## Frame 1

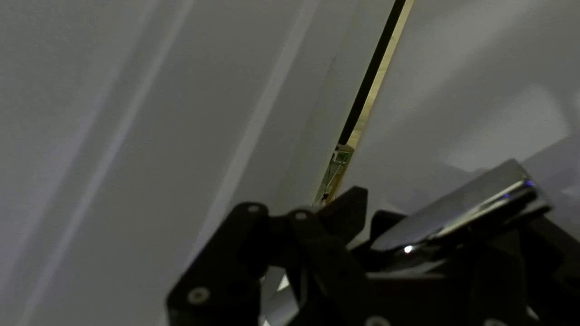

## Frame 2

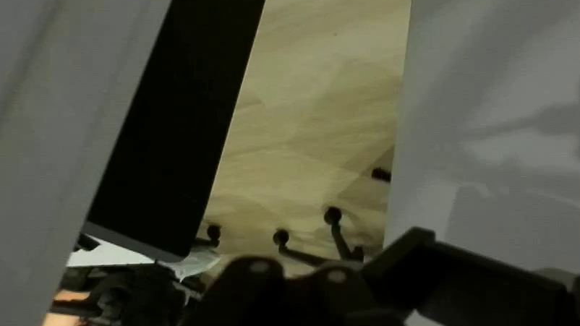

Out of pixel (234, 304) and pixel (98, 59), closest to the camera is pixel (234, 304).
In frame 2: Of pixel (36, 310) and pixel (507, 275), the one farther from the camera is pixel (36, 310).
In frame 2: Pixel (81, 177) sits 0.18 m from the camera.
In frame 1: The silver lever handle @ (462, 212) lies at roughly 0.11 m from the camera.
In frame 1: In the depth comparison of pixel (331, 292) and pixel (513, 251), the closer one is pixel (331, 292).
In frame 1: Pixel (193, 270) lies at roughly 0.10 m from the camera.
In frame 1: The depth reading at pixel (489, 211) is 0.11 m.
